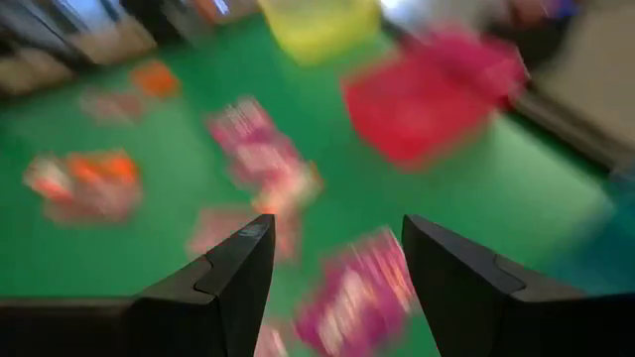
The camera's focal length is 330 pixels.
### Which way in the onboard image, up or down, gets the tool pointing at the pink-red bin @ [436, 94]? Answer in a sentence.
Move up in the image.

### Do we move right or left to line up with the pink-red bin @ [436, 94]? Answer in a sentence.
That's right.

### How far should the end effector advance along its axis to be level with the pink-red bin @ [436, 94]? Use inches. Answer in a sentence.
That'd be 10.6 inches.

